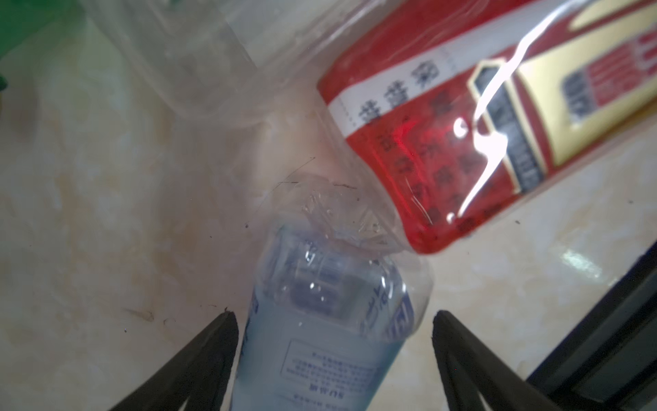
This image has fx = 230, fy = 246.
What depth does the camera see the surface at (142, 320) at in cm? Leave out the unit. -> 15.9
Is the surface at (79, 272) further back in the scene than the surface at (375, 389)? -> Yes.
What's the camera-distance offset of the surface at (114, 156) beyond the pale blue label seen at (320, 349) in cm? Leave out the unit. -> 4.9
